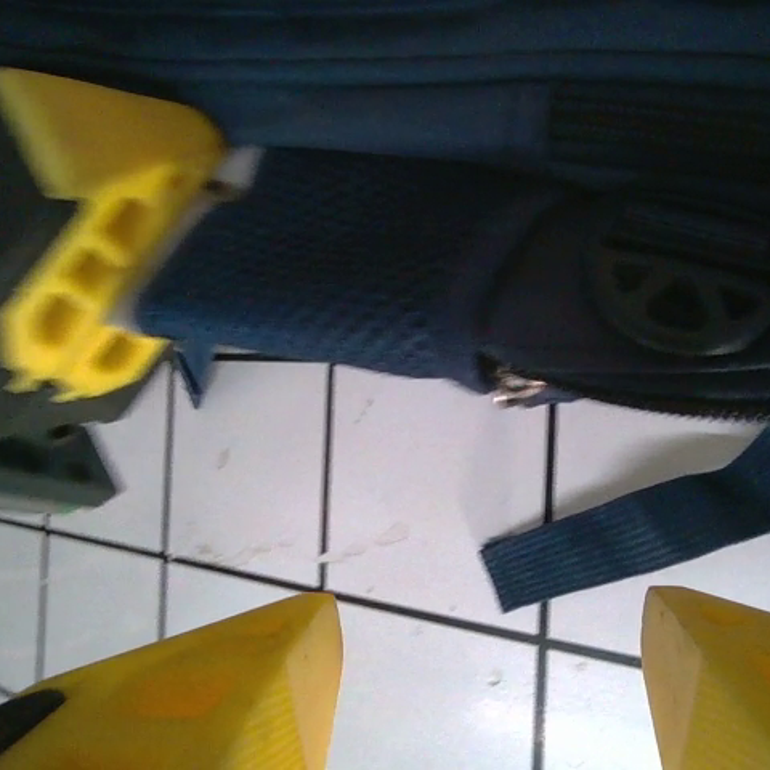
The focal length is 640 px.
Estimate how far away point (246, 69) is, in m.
0.128
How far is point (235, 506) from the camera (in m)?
0.293
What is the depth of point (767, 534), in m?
0.194
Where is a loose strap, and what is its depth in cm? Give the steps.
Position in the image: (684, 520)
Endpoints: (674, 479), (705, 554)
Span in the image = sqrt((705 - 674)^2 + (554 - 479)^2) = 81 px
Actual span ≈ 2.5 cm
Depth = focal length * actual span / span in the image = 640 * 2.5 / 81 = 19.8 cm
